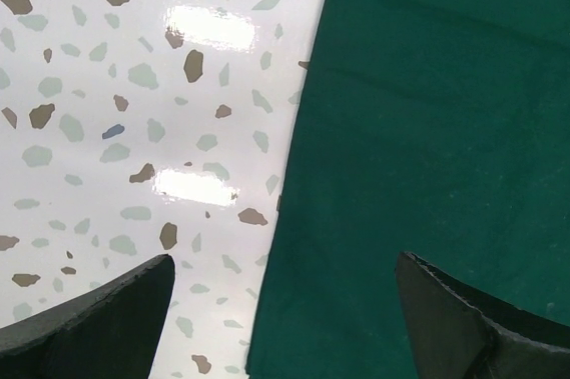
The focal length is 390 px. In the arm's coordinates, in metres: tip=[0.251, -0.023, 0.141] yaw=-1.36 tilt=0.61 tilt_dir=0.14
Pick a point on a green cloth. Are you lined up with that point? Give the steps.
Green cloth: pixel (457, 139)
Going straight down, the gripper lands at: (284, 185)
Offset right in the picture ~ 0.121 m
Offset up in the picture ~ 0.032 m
Picture right, in the arm's axes = (cos(yaw), sin(yaw)) = (cos(-1.36), sin(-1.36)) = (0.209, -0.978)
Picture up, in the arm's axes = (-sin(yaw), cos(yaw)) = (0.978, 0.209)
Move = offset right * picture right + offset up * picture up = 0.121 * (0.209, -0.978) + 0.032 * (0.978, 0.209) = (0.057, -0.112) m
Target = tip + move = (0.251, -0.023) + (0.057, -0.112) = (0.308, -0.135) m
Length of the move = sqrt(0.057**2 + (-0.112)**2) = 0.126 m
Lined up (within 0.02 m)? 0.126 >= 0.02, so no
